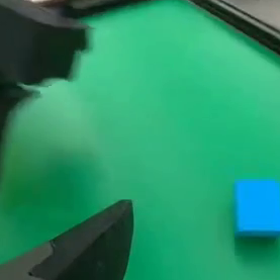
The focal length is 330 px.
* **pixel [149, 6] distance from lens (inches):** 19.8
* **lens-to-small blue block near [260, 207] distance (inches):** 7.5
* **nearer of pixel [94, 39] and pixel [96, 82]:** pixel [96, 82]
* **measured distance pixel [115, 243] to the small blue block near [260, 207] (inches):** 5.1
* **pixel [96, 82] ↔ pixel [251, 229] distance (inches):** 9.8
* **closest to lens, pixel [251, 229] or pixel [58, 9]:** pixel [251, 229]
